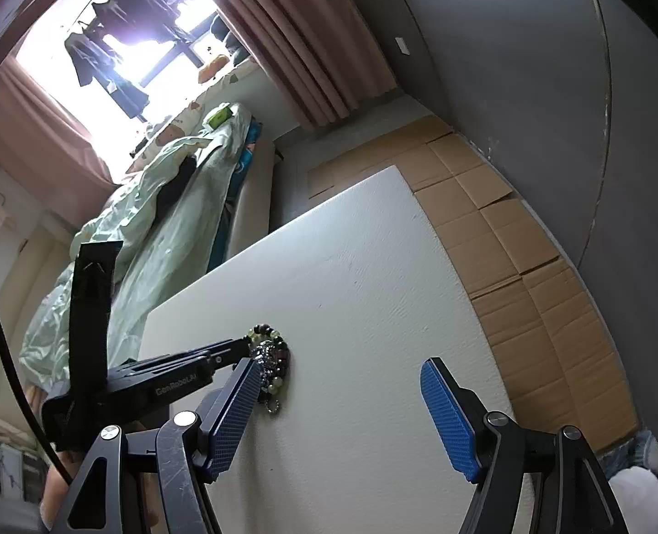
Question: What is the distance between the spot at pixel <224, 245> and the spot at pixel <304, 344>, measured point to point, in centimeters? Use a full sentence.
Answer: The estimated distance from the spot at pixel <304, 344> to the spot at pixel <224, 245> is 59.5 centimetres.

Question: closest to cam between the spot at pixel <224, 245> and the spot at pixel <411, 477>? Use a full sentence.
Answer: The spot at pixel <224, 245> and the spot at pixel <411, 477> differ in depth, and the closer of them is the spot at pixel <411, 477>.

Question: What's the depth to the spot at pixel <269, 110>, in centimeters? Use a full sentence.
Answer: The estimated depth of the spot at pixel <269, 110> from the camera is 144.4 centimetres.

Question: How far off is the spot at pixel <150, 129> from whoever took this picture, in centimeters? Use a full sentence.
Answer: Looking through the camera, the spot at pixel <150, 129> is about 162.9 centimetres away.

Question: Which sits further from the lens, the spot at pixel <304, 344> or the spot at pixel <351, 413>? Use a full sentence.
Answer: Of the spot at pixel <351, 413> and the spot at pixel <304, 344>, the one with the larger depth is the spot at pixel <304, 344>.

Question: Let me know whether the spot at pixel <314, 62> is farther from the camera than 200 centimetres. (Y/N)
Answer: N.

